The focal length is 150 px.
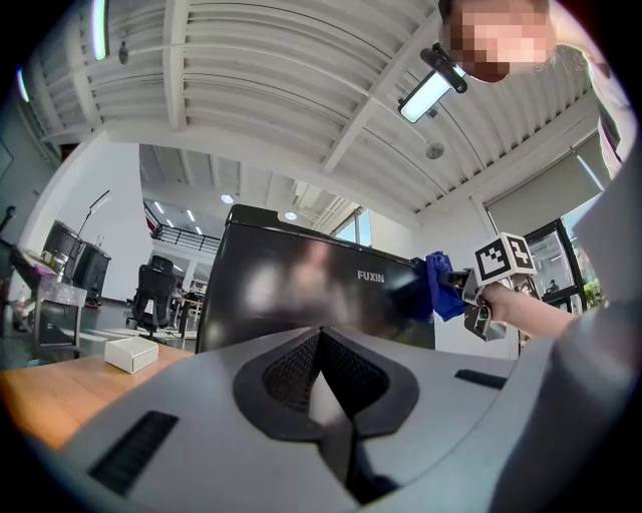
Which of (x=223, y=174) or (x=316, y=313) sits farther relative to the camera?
(x=223, y=174)

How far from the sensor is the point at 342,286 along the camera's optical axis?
19.5 centimetres

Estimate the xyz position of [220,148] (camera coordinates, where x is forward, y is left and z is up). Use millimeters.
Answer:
(1318, 1116, 1173)

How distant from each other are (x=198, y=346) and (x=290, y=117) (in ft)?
6.42

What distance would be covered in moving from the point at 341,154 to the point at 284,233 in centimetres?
169.1

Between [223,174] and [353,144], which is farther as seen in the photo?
[223,174]

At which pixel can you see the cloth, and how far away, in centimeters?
(438, 286), 28.8 centimeters

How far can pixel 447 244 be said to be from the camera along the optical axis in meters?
1.94

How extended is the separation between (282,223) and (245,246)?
56 mm

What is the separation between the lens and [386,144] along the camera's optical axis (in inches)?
57.97

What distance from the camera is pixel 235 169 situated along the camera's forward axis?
150.78 inches

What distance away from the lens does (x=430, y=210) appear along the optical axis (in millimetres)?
2279

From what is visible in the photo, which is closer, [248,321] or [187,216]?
[248,321]

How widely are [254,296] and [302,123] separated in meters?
1.90

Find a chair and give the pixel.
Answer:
(150, 295)

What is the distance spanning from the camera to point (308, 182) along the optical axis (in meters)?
1.82

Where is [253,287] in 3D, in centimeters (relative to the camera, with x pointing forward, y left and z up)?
(15.6, 7.3, -3.7)

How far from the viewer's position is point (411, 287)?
0.26m

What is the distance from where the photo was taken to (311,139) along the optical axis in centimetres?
152.7
